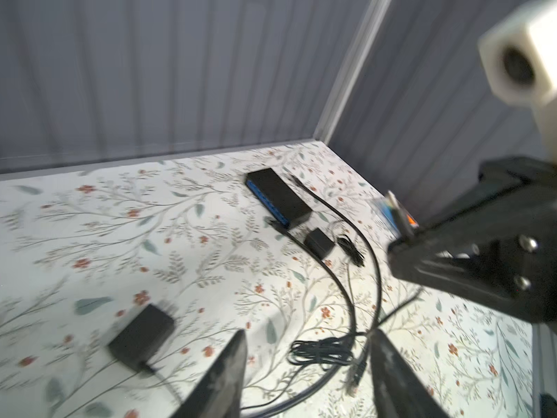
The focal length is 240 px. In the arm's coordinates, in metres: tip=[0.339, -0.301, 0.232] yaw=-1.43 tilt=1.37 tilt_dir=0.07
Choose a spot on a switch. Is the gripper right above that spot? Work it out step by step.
Switch: pixel (277, 199)
Going straight down, the gripper lands: below the picture
Gap right in the picture ≈ 0.009 m
Gap up in the picture ≈ 0.327 m
Picture right, in the arm's axes = (cos(yaw), sin(yaw)) = (cos(-1.43), sin(-1.43)) = (0.140, -0.990)
Picture up, in the arm's axes = (-sin(yaw), cos(yaw)) = (0.990, 0.140)
Move = gap right × picture right + gap up × picture up = 0.009 × (0.140, -0.990) + 0.327 × (0.990, 0.140) = (0.325, 0.037) m
Target = tip + move = (0.339, -0.301) + (0.325, 0.037) = (0.664, -0.264) m
Length of the move = √(0.325² + 0.037²) = 0.327 m
Lined up (within 0.02 m)? 0.327 ≥ 0.02, so no
